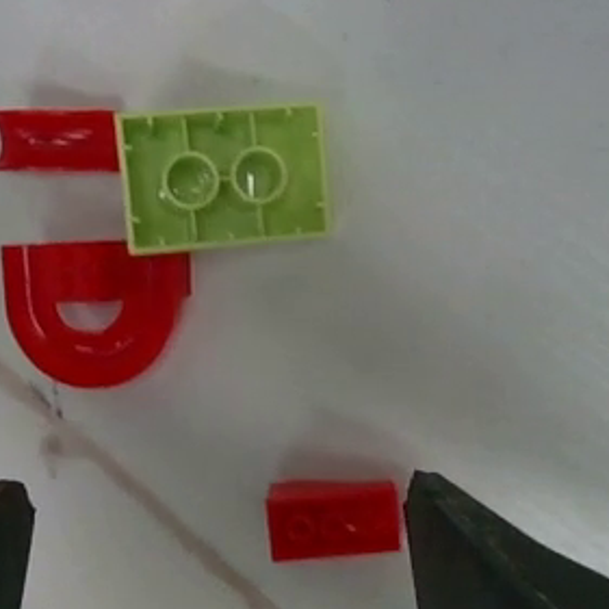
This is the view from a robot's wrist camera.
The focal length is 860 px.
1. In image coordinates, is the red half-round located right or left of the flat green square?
left
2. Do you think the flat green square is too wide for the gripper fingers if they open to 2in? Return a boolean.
false
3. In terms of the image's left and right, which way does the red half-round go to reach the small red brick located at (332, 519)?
right
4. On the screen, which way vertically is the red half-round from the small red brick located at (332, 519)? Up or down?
up
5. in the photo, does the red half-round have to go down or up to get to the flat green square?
up
